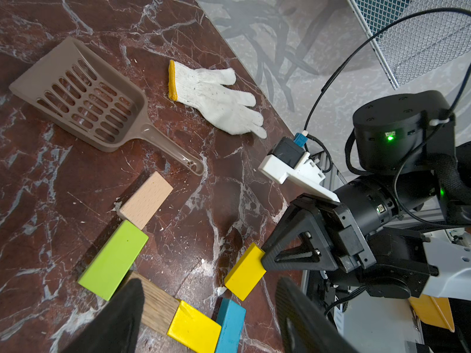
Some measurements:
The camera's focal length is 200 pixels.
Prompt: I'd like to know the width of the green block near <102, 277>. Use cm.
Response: 3.0 cm

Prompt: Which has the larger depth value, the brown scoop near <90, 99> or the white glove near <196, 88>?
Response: the white glove

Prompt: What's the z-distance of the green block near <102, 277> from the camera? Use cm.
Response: 17.2 cm

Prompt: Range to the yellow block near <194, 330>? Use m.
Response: 0.204 m

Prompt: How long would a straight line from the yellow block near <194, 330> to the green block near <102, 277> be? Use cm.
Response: 10.7 cm

